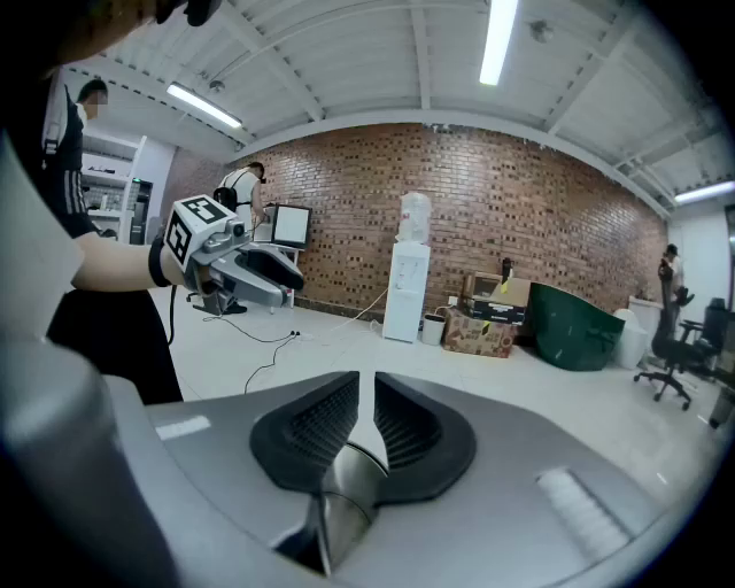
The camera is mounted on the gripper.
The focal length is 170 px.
Out of the surface at (374, 208) and the surface at (362, 396), the one further from the camera is the surface at (374, 208).
By my estimate, the surface at (272, 285) is 0.18 metres from the camera.
From where the picture was taken, the surface at (283, 425) is about 0.06 metres away.
